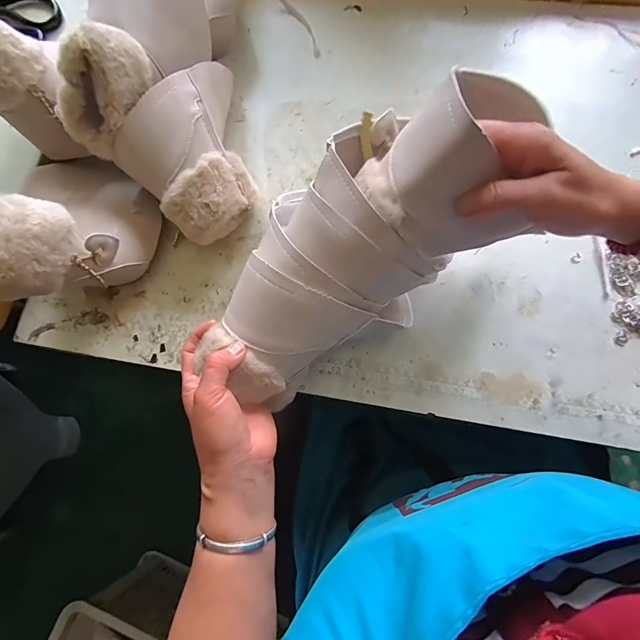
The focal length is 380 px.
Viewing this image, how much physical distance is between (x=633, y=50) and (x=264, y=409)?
0.61m

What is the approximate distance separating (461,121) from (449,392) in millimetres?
252

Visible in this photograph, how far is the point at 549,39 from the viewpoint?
491mm

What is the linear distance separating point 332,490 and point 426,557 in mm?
315

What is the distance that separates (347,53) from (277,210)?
0.919 feet

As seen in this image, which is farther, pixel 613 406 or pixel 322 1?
pixel 322 1

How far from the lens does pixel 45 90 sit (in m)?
0.37

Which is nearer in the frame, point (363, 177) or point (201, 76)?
point (363, 177)

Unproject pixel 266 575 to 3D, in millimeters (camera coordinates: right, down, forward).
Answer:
(-44, 208, 315)

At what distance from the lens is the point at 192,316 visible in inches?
16.79

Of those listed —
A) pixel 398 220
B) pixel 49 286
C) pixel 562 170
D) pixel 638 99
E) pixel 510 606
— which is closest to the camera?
pixel 510 606

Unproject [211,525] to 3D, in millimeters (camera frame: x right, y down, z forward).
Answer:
(-83, 157, 296)

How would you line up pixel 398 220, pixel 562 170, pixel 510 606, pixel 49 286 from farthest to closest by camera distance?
1. pixel 49 286
2. pixel 398 220
3. pixel 562 170
4. pixel 510 606

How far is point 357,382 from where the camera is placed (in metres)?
0.40

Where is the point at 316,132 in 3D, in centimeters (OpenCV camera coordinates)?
(-0.4, -23.0, 47.0)

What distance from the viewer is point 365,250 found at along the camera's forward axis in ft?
0.98

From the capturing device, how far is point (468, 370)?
15.61 inches

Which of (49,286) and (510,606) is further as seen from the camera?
(49,286)

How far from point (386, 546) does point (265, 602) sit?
14.1 cm

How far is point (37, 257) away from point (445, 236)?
0.34 m

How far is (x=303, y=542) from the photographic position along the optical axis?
1.543ft

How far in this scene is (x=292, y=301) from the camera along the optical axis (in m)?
0.31

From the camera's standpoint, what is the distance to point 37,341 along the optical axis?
43.0 cm
